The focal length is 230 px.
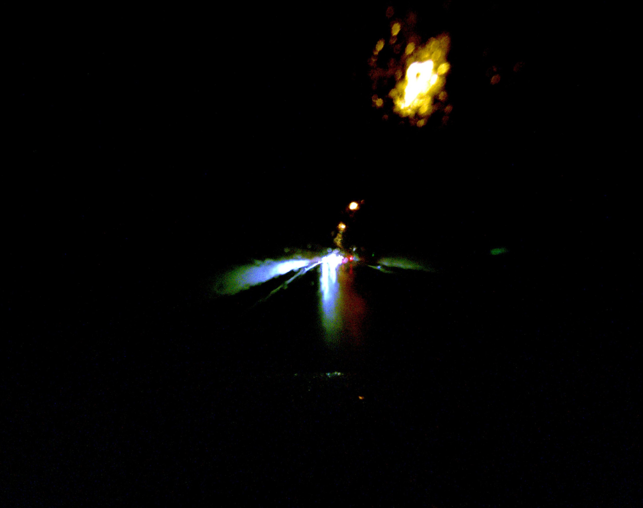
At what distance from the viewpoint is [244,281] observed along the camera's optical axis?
9652mm

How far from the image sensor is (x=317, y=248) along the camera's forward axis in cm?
5757

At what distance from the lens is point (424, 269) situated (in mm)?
15368

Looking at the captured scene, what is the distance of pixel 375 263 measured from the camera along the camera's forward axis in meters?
31.4

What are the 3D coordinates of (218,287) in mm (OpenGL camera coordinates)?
(-3375, -986, -7306)

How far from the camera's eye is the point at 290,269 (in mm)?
21368

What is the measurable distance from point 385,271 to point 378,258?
10.6 metres

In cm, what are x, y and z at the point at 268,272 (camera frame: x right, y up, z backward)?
(-326, -99, -1363)

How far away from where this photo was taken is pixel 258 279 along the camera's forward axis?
1147cm

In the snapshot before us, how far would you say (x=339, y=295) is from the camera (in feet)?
30.0

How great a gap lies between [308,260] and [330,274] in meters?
21.0

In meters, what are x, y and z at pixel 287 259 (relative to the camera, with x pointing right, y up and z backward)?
(-3.23, -0.27, -20.48)

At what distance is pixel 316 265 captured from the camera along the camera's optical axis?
36366mm

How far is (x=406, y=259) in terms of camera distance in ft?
63.0
